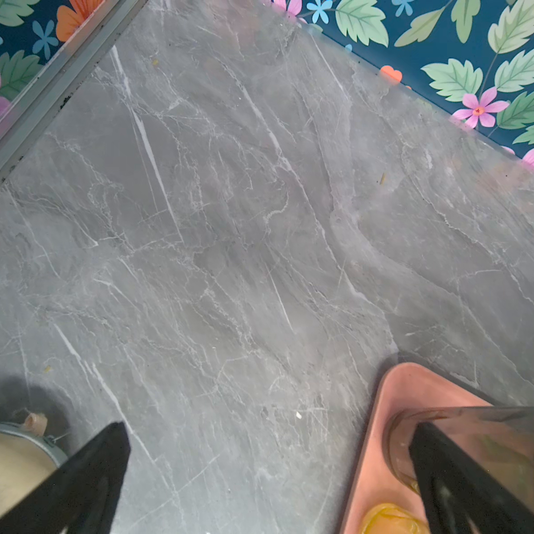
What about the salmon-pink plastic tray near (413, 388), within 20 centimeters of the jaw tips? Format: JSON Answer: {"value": false}
